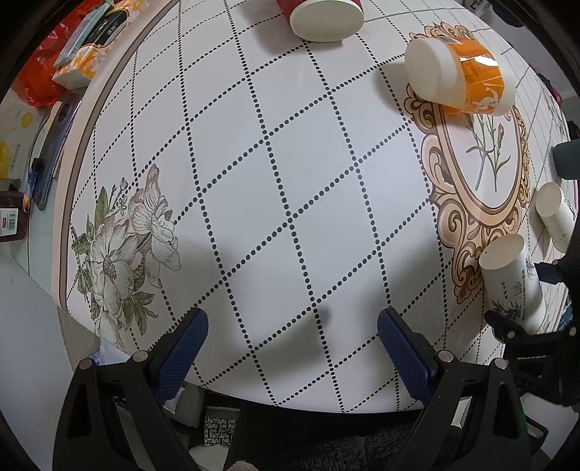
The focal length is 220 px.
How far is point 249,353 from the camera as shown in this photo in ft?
0.525

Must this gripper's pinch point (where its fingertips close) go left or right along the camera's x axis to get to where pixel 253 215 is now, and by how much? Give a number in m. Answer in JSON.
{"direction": "left", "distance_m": 0.026}

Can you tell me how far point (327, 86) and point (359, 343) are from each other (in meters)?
0.206

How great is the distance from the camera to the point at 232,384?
0.162 m

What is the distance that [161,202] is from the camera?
5.86 inches

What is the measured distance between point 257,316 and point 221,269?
1.71 inches

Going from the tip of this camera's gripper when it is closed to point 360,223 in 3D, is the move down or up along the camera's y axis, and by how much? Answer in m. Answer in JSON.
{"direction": "up", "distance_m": 0.051}

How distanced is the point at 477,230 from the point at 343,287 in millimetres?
142

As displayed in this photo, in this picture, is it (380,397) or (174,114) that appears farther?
(380,397)

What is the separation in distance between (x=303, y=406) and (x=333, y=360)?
0.059m

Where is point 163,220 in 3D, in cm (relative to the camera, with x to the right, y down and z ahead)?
(-9.8, -2.0, 15.0)

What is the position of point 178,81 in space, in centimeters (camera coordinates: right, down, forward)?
(-10.1, -14.6, 13.8)

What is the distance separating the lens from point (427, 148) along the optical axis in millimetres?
146

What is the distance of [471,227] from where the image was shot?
0.152 meters

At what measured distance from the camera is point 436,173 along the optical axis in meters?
0.148

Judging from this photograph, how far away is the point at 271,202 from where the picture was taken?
0.491 feet

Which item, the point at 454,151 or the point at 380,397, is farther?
the point at 380,397

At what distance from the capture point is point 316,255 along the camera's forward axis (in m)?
0.153

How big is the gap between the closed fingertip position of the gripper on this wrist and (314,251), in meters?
0.042

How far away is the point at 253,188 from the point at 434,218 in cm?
14.3

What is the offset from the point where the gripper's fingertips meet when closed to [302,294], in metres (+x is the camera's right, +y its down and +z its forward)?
(0.008, 0.000, 0.025)

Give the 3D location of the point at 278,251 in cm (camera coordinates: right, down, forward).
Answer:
(-0.9, 0.4, 15.3)

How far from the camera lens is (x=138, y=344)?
15.8 cm

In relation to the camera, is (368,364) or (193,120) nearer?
(193,120)

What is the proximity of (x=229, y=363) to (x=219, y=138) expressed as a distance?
176mm
